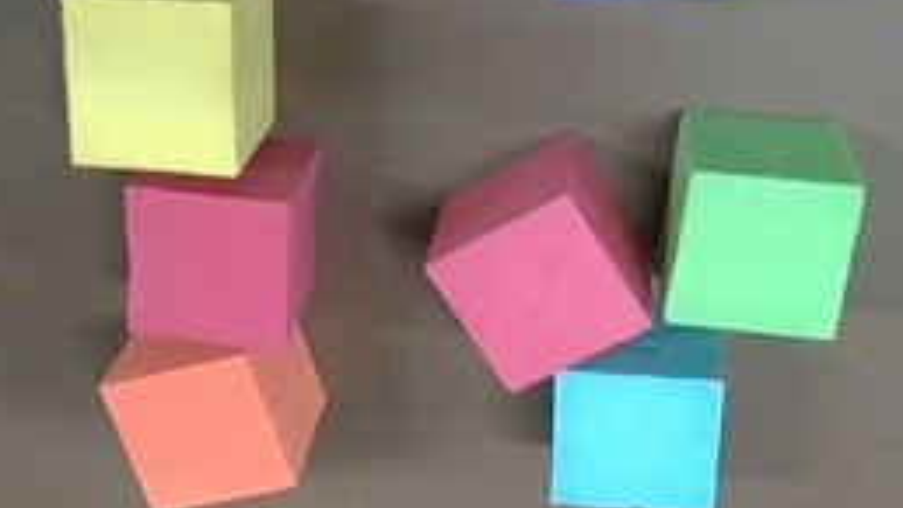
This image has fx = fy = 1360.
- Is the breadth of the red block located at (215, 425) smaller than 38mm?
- nope
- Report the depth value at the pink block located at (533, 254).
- 471mm
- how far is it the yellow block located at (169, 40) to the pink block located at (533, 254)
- 144mm
